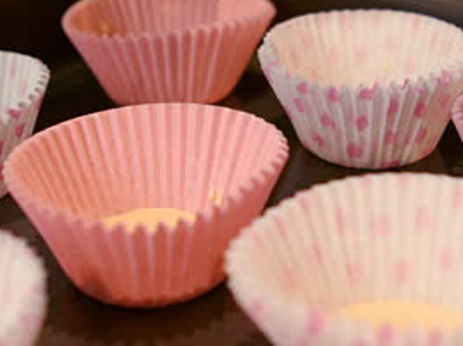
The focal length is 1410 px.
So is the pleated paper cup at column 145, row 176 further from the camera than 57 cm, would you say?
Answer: No.
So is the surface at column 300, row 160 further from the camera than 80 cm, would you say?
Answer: No.
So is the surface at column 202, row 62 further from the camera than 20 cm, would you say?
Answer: Yes.
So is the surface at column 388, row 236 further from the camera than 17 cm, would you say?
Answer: Yes.
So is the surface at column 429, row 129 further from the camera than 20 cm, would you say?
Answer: Yes.
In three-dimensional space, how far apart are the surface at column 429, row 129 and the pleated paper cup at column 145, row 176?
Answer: It comes to 7.9 cm.
